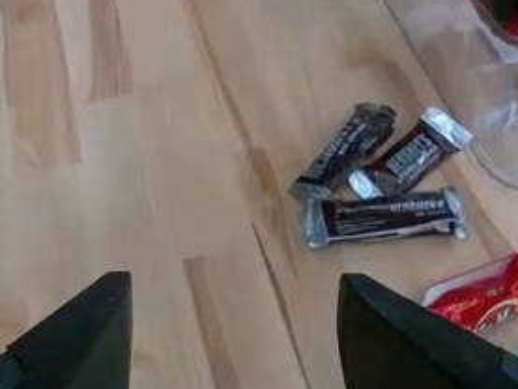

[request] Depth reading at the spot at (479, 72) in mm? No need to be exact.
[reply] 423 millimetres.
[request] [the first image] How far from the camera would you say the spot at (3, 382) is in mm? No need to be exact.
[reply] 64 millimetres.
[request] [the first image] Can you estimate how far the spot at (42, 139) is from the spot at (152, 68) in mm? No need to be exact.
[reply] 90 millimetres.
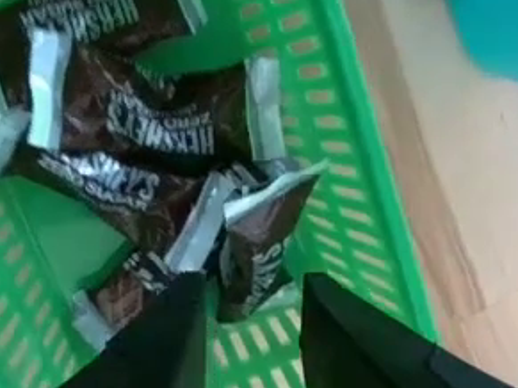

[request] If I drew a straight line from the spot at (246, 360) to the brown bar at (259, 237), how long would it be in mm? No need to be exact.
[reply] 47 millimetres.
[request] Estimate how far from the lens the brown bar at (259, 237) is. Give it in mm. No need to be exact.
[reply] 165 millimetres.
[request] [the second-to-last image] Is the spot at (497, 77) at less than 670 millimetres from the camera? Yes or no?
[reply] Yes.
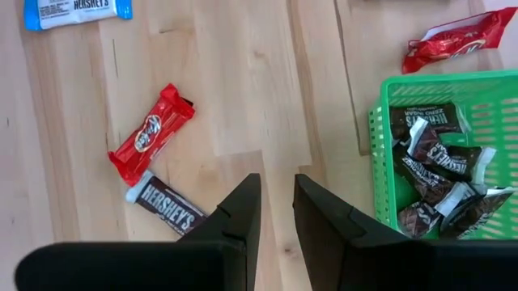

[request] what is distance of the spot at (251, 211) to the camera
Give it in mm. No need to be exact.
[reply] 73 millimetres.
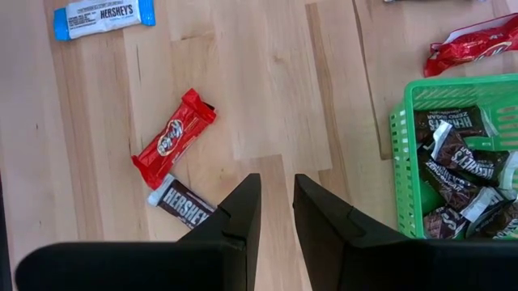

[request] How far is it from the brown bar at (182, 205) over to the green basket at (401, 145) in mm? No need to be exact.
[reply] 190 millimetres.
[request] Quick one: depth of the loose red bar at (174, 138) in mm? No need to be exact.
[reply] 234 millimetres.
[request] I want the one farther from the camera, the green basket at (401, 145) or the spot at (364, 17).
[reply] The spot at (364, 17).
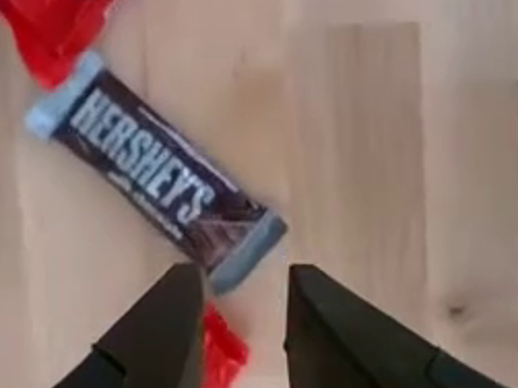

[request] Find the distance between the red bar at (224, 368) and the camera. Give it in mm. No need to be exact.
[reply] 215 millimetres.
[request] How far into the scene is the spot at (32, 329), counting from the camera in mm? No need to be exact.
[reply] 226 millimetres.
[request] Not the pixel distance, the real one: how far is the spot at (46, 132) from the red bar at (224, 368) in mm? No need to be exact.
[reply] 94 millimetres.
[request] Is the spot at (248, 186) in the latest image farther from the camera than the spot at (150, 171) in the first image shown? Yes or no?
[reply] No.
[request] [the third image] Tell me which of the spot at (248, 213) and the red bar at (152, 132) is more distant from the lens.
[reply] The red bar at (152, 132).
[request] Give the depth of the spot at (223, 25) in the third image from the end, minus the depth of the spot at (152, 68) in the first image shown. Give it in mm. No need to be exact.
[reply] -170 millimetres.
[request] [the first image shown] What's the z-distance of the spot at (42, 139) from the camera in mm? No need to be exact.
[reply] 376 millimetres.
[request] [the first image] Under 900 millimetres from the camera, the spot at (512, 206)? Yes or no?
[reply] Yes.
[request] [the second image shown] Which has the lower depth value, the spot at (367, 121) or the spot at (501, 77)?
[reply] The spot at (367, 121).
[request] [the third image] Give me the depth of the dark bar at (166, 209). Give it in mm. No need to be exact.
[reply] 231 millimetres.
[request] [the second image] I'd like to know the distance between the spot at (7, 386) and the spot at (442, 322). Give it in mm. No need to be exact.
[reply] 159 millimetres.
